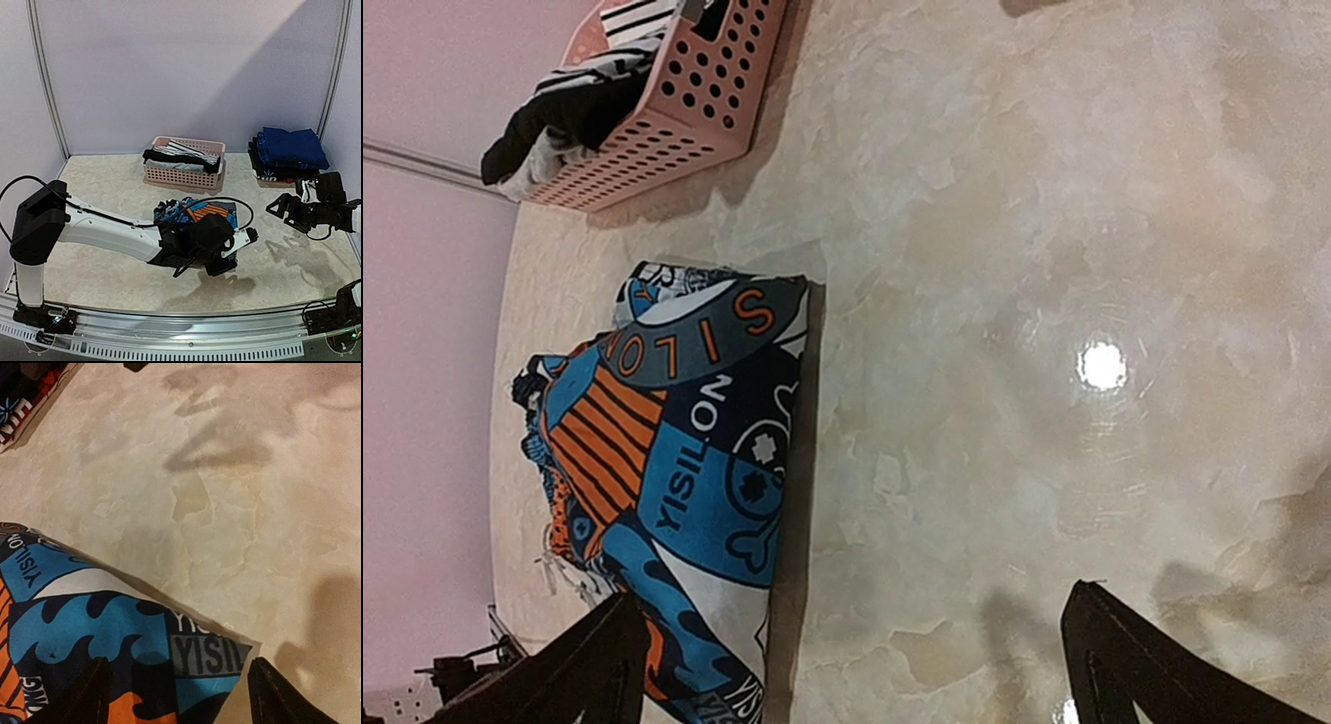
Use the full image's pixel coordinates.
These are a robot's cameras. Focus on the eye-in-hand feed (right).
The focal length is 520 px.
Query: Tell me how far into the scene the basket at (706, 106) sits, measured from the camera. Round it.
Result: From where the picture was taken, the basket at (706, 106) is about 27 centimeters away.
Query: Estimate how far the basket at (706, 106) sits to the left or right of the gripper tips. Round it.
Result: The arm's lateral step to align the jaws with the basket at (706, 106) is 8 centimeters left.
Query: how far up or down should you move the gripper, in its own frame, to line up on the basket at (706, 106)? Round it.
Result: The vertical component of the basket at (706, 106)'s offset from the gripper axis, in the wrist image, is 11 centimeters up.
